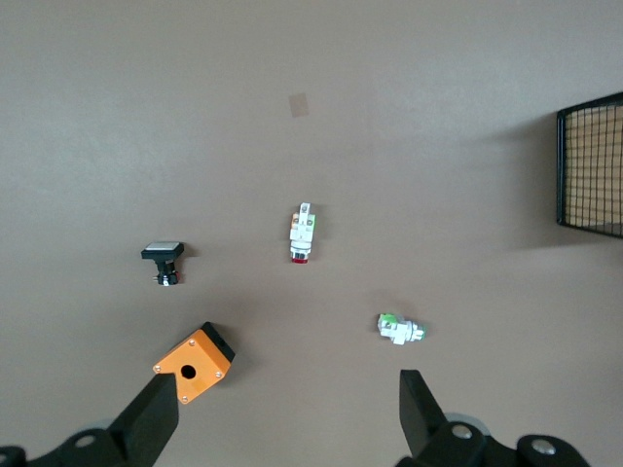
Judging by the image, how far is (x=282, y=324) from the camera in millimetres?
570

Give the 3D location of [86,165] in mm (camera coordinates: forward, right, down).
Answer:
(540, -330, -104)

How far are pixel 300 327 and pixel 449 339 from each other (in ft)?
0.733

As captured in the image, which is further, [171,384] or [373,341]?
[373,341]

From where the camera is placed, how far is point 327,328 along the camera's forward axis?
22.35 inches

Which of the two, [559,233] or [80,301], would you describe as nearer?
[559,233]

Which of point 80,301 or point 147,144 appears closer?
point 147,144

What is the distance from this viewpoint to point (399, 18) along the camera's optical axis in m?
0.487

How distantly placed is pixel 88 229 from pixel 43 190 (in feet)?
0.277

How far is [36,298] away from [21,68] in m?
0.335

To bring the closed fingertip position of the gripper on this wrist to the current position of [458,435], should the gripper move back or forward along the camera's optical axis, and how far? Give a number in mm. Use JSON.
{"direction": "back", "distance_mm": 62}

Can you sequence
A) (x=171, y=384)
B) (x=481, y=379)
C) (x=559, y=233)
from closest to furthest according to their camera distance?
(x=171, y=384), (x=559, y=233), (x=481, y=379)

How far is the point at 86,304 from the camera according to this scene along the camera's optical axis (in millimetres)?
579

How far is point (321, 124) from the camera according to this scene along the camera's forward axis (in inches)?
20.29

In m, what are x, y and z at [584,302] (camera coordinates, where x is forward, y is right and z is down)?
(0.542, 0.391, 0.093)

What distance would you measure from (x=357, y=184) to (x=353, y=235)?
0.073 m

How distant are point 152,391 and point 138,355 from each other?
0.524 metres

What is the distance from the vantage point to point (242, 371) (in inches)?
23.10

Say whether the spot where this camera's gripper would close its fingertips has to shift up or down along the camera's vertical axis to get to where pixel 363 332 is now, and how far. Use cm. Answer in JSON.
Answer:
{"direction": "down", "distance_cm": 8.0}

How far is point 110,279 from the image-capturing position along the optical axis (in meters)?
0.570

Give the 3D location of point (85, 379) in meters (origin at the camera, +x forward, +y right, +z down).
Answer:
(0.602, -0.369, 0.229)

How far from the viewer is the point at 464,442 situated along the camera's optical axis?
0.100 meters

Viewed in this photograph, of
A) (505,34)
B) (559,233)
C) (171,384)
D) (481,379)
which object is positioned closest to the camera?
(171,384)

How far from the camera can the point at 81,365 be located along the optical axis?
0.597m

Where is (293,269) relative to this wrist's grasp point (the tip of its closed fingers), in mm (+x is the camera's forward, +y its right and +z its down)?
(389, -21, -16)

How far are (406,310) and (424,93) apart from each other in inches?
12.03

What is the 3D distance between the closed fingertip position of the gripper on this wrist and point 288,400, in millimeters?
471
